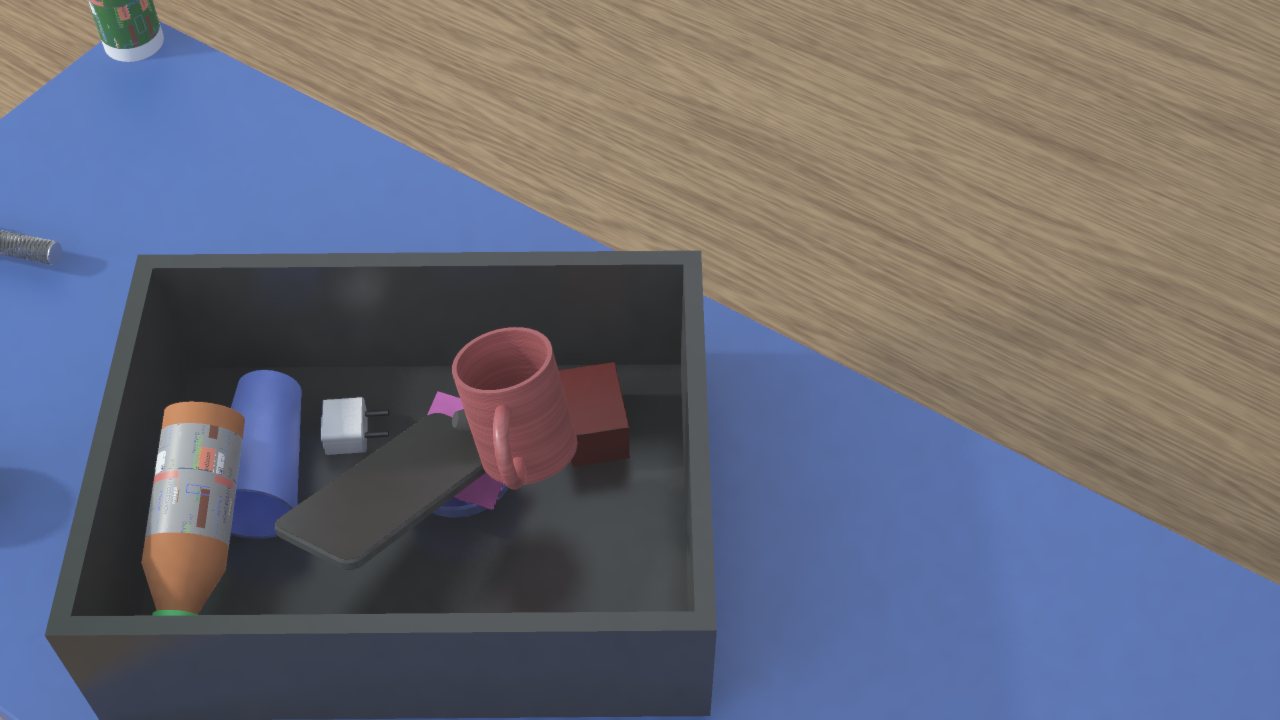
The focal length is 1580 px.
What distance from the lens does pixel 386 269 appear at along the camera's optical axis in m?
1.118

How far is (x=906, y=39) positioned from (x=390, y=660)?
67.70 inches

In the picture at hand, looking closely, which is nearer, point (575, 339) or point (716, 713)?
point (716, 713)

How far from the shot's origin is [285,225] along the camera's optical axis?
4.268 feet

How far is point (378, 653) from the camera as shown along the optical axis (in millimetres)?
963

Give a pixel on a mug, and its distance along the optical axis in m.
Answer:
(519, 411), 0.998 m

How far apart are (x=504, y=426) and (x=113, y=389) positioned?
277mm

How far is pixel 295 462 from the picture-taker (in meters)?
1.108

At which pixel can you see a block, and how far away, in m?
(597, 413), 1.132 m

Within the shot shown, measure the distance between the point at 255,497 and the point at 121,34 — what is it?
1.651 ft

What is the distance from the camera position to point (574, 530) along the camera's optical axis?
3.675ft

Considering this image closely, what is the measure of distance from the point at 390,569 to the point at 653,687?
21.6 cm

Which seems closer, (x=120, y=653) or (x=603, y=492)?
(x=120, y=653)

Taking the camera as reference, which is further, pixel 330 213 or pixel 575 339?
pixel 330 213

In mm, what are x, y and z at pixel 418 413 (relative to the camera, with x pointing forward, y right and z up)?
(1182, -165, -40)

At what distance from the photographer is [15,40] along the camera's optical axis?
2450 millimetres

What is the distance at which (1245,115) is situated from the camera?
234.2 centimetres

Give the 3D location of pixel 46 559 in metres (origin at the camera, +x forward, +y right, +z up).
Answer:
(1.111, -0.417, -0.140)

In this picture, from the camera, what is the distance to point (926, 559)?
1.109 metres
